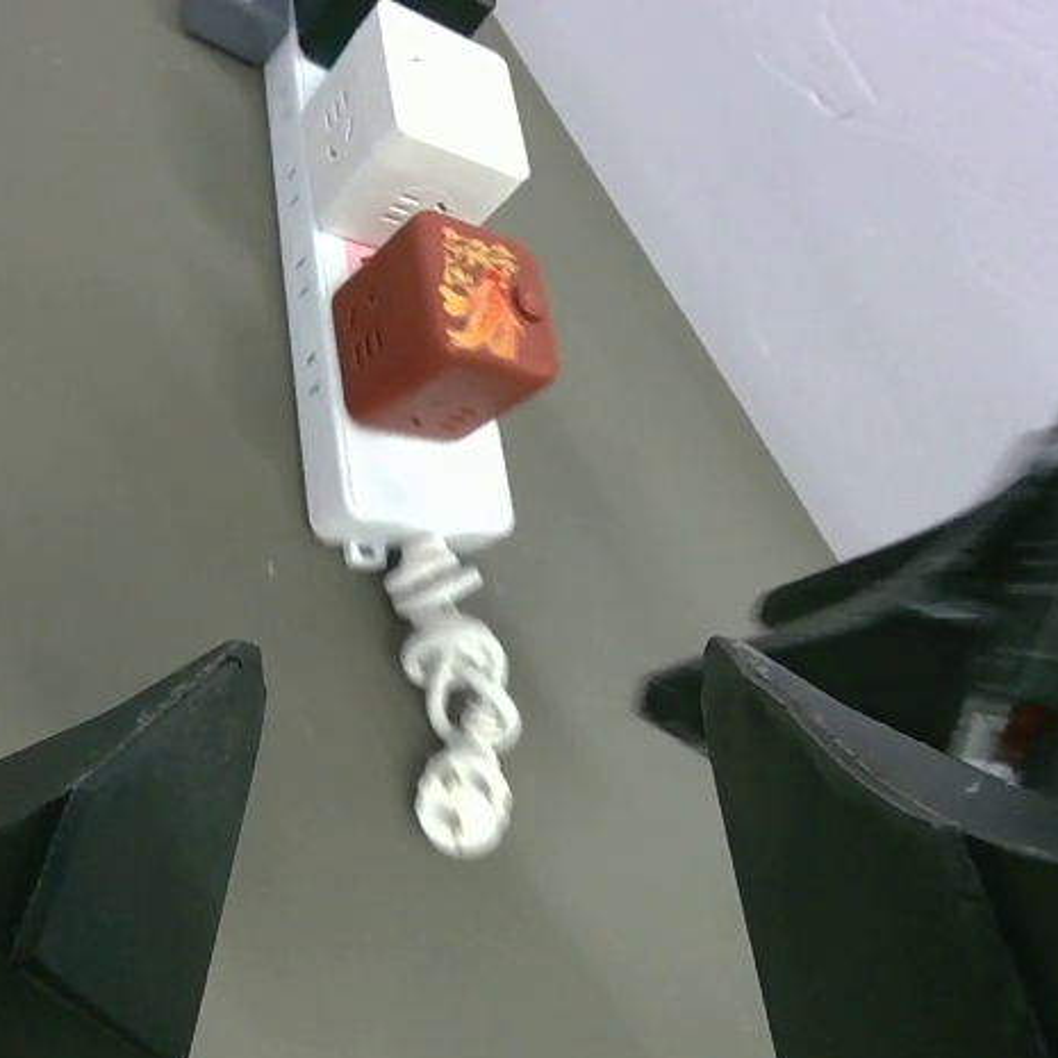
**Question:** The red plug at <442, 326>: how wide (cm)? No need to be exact.
**Answer:** 8

**Question:** I need to know which of the socket and the red plug at <442, 326> is farther from the camera.
**Answer:** socket

**Question:** If you measured straight from the white plug at <428, 126> to the socket at <406, 481> with a ruler, what would you get (cm)? No need to be exact.
**Answer:** 12

